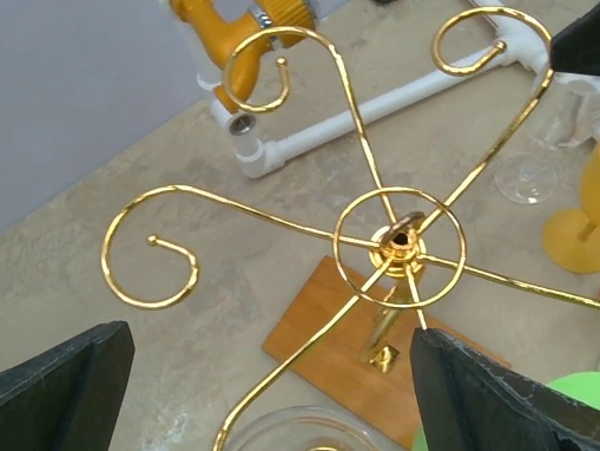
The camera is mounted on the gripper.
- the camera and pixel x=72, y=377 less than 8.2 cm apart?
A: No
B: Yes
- A
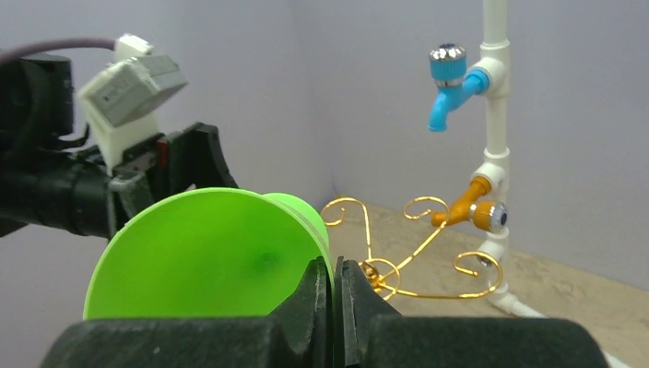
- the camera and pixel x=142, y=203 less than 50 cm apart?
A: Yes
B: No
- A
